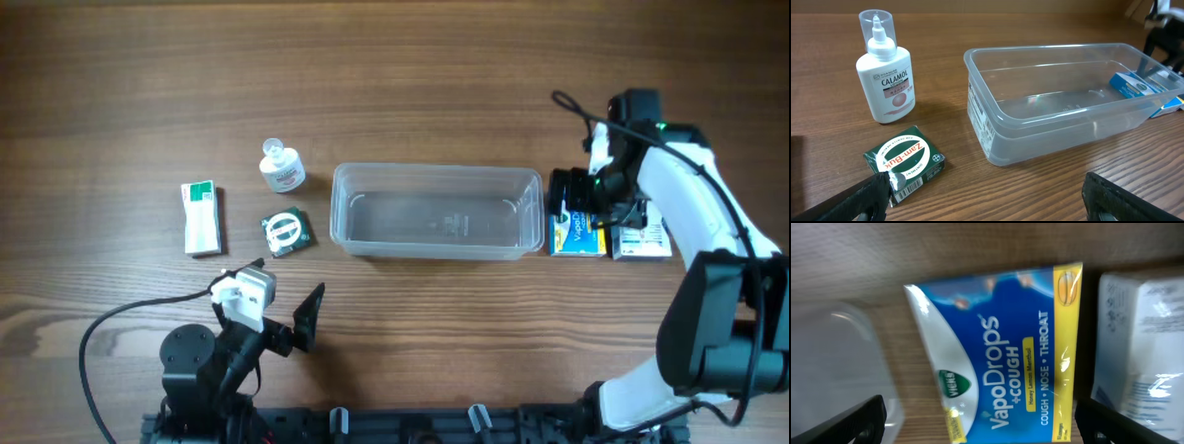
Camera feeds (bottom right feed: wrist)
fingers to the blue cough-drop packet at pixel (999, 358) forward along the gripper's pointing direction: 19 millimeters
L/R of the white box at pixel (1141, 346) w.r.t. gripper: right
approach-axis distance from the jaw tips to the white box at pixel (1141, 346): 10 millimeters
